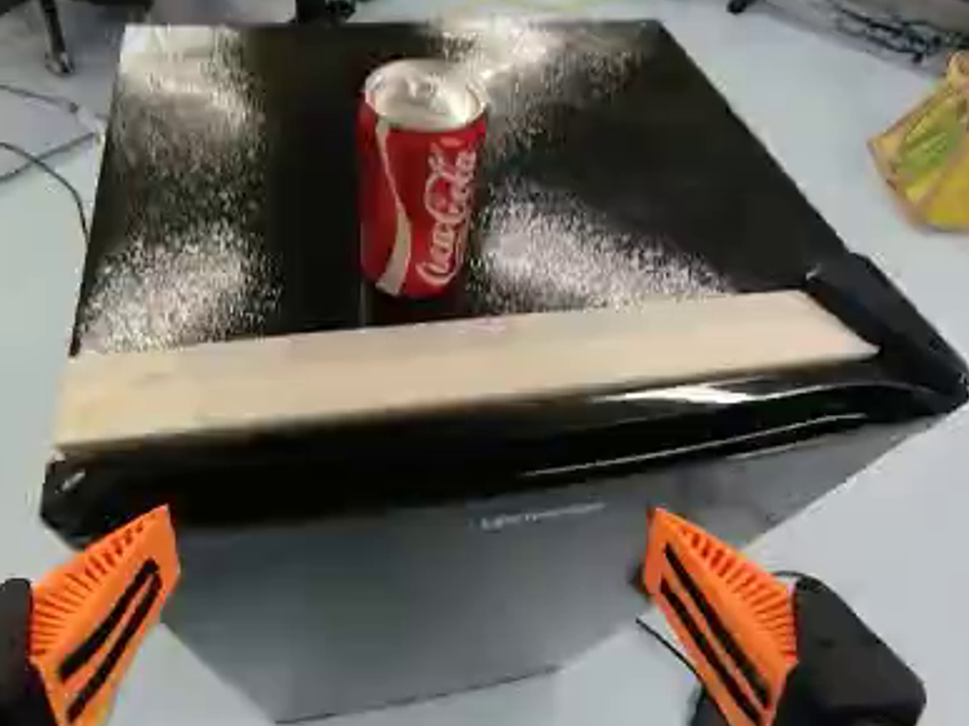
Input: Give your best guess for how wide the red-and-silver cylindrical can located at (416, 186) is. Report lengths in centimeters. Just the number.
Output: 5.4
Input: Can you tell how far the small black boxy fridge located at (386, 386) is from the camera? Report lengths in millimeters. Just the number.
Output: 299
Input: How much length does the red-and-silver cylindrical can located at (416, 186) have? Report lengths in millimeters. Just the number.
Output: 115
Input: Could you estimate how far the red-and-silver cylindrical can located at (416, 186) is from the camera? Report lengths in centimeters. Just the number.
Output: 27.4
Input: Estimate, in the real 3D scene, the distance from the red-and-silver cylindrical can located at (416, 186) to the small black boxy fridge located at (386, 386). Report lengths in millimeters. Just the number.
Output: 96
